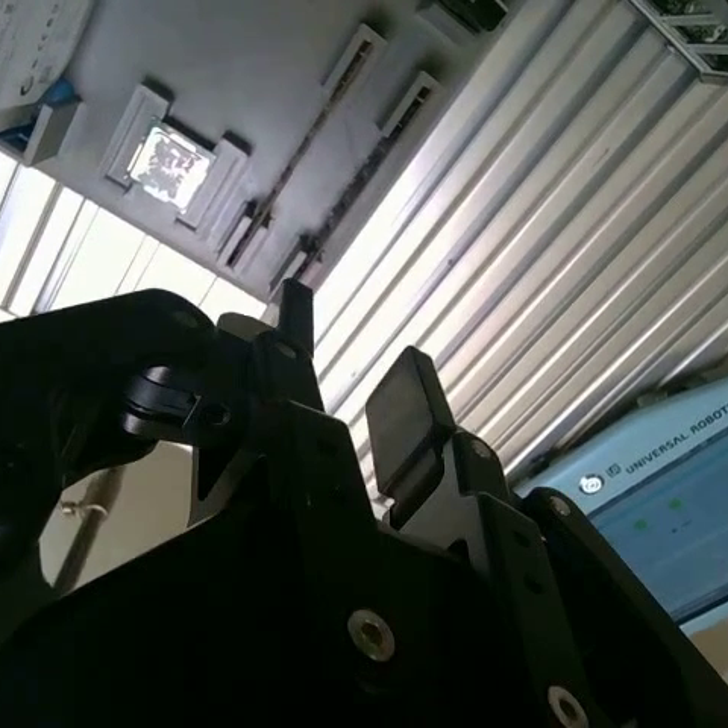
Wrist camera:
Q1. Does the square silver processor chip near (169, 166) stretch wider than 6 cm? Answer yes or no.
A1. no

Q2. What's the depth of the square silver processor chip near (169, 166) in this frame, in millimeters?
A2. around 318 mm

